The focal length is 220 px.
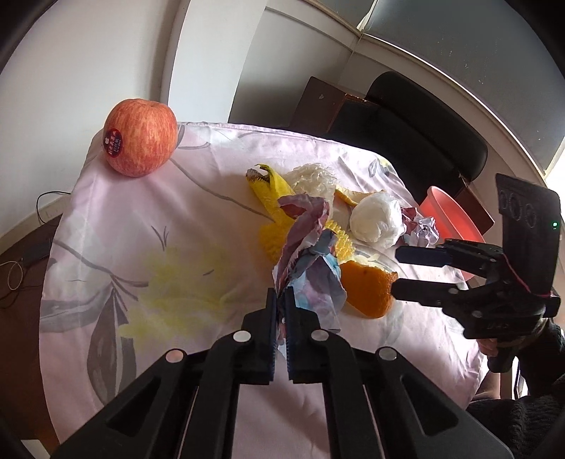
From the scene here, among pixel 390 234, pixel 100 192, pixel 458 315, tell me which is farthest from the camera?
pixel 390 234

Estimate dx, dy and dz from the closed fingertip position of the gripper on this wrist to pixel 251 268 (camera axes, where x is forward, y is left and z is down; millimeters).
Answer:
(34, 22, -13)

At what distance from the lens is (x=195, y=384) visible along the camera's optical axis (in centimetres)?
6.2

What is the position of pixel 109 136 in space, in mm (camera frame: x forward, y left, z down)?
(131, 152, -92)

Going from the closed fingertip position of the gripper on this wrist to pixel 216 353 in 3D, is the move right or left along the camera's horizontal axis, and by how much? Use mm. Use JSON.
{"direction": "left", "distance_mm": 22}

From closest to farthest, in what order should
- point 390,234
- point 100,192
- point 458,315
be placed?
point 458,315 → point 100,192 → point 390,234

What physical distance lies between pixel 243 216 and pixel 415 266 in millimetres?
223

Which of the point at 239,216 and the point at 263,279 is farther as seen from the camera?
the point at 239,216

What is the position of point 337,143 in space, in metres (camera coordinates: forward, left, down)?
(0.341, -0.097, -0.167)

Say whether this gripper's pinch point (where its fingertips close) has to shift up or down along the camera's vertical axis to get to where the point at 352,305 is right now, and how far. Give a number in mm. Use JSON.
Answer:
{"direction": "down", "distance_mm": 21}

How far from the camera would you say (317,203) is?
130mm

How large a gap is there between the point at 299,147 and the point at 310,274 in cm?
22.9

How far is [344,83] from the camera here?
1281 mm

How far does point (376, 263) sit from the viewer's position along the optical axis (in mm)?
221

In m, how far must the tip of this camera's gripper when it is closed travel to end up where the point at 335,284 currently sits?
0.040

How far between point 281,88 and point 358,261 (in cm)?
127.4

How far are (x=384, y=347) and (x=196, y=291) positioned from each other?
0.390 ft

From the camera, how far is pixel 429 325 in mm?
189

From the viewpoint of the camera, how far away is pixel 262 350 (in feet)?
0.243

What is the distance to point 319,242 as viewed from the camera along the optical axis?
13.2 centimetres

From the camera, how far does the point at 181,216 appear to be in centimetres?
17.1

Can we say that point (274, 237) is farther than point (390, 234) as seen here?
No

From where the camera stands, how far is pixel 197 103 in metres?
0.623

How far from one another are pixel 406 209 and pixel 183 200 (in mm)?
280

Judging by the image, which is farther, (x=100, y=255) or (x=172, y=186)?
(x=172, y=186)

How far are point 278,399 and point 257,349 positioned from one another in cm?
6.8

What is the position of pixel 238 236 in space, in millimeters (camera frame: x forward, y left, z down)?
(179, 36, -3)
